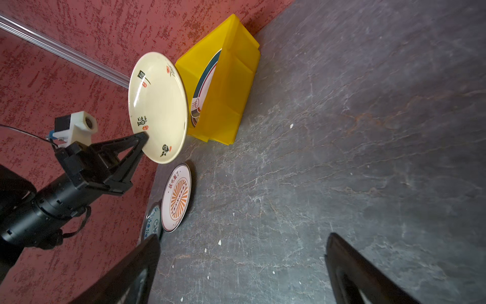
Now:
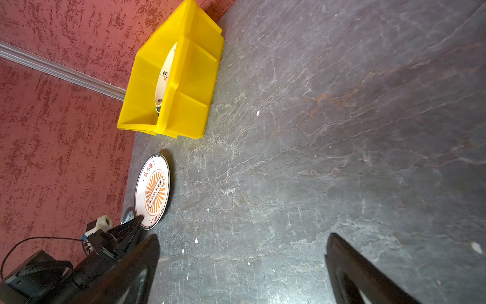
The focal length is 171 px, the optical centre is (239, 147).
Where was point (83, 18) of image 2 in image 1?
[136, 30]
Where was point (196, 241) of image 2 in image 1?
[219, 243]
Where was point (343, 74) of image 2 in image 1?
[385, 95]
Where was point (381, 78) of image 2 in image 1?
[428, 103]
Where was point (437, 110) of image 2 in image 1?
out of view
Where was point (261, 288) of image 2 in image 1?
[285, 298]
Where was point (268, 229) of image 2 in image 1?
[296, 241]
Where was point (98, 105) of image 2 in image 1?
hidden
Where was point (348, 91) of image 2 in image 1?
[391, 113]
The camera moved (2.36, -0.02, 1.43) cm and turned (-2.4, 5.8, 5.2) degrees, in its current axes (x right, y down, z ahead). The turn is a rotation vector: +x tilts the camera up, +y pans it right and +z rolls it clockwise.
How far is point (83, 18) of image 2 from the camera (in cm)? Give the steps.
Same point in image 1: (136, 30)
Lens distortion: small, but non-square pixels can throw off triangulation
Depth ~ 45.6 cm
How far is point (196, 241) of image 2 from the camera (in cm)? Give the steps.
Same point in image 1: (219, 243)
Lens distortion: small, but non-square pixels can throw off triangulation
Depth ~ 31.4 cm
